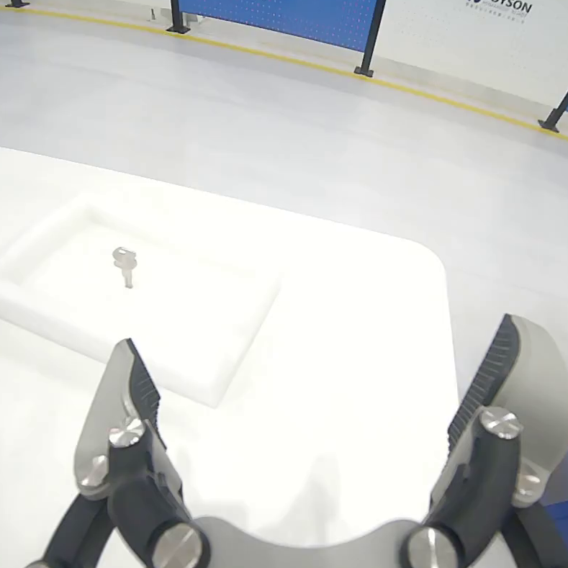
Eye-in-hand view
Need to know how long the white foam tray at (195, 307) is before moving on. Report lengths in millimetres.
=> Best guess, 257 mm.
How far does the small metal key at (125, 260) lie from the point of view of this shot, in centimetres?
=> 34.5 cm from the camera.
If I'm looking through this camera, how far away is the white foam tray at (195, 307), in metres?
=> The white foam tray at (195, 307) sits about 0.352 m away.
